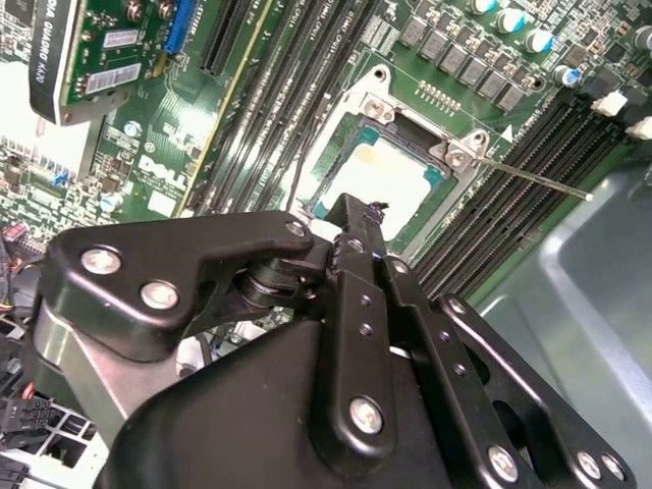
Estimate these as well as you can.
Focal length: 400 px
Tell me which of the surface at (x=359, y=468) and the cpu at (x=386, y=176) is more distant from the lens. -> The cpu at (x=386, y=176) is further.
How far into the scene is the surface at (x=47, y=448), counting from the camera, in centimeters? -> Close to 22.6 cm.
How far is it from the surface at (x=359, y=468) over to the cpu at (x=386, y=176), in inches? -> 6.0 in or so.
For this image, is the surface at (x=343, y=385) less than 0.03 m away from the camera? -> no
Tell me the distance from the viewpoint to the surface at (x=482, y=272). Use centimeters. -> Somewhere near 22.3 cm.
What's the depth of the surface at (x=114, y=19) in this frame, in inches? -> 5.0 in from the camera.
